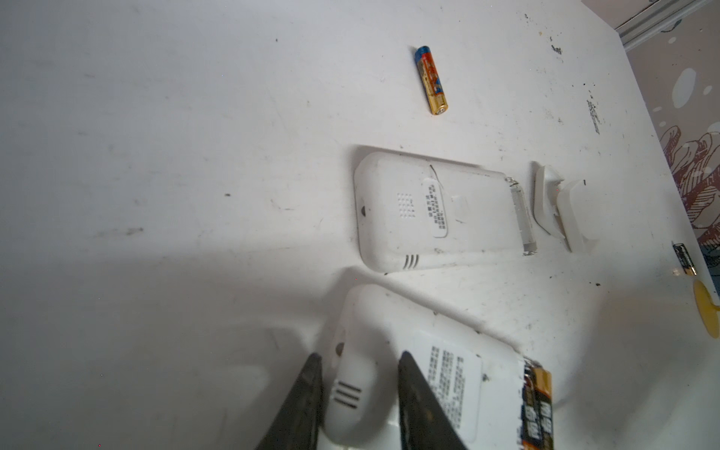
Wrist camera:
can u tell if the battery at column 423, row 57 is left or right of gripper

Right

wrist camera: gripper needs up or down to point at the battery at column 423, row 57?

Up

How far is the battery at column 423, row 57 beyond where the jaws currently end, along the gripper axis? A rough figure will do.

0.13 meters

